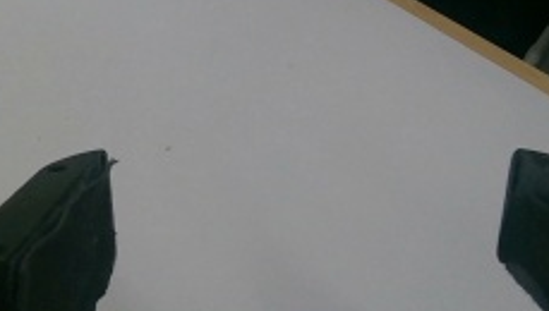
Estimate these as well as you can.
the spot at pixel <490, 309> depth estimate: 21.5 centimeters.
the spot at pixel <145, 104> camera range: 24.7 centimeters.
extra camera distance the spot at pixel <53, 144> compared to the spot at pixel <121, 281>: 3.6 centimeters.
estimated depth of the spot at pixel <423, 194>: 25.8 centimeters.
